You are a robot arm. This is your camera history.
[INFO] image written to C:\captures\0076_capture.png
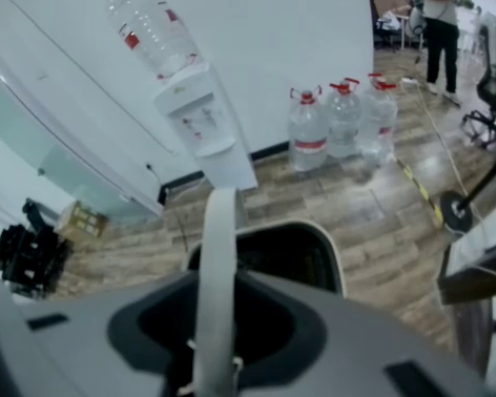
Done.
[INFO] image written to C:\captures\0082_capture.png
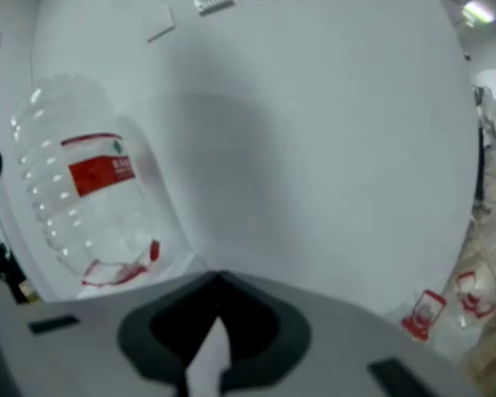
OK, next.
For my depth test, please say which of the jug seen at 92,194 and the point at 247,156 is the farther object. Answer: The point at 247,156
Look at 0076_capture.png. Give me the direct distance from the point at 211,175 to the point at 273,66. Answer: 28.4 inches
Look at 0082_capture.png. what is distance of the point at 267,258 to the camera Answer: 15.8 inches
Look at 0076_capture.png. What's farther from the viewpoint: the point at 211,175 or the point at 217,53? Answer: The point at 211,175
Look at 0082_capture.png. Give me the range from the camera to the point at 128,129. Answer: 12.7 inches
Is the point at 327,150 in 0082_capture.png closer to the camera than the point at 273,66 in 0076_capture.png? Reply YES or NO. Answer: YES
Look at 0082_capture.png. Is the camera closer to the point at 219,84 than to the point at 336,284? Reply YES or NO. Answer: YES
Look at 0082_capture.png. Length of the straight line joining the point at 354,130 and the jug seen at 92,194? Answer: 20.1 inches
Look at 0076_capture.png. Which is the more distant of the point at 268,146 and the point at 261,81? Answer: The point at 268,146
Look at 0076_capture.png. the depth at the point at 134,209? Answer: 45.0 inches
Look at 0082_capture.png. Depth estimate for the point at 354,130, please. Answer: 11.7 inches
